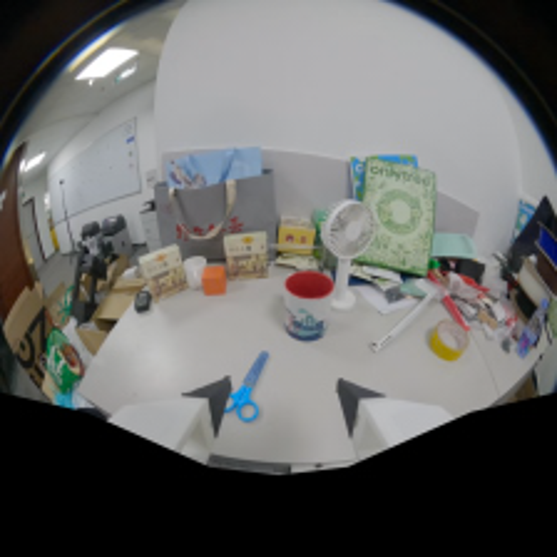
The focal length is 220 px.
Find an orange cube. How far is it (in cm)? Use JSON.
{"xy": [212, 279], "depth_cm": 46.0}
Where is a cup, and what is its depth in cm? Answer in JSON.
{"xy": [302, 319], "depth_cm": 33.6}
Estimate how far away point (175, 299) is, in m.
0.469
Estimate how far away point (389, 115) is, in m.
0.441
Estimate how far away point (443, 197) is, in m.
0.540
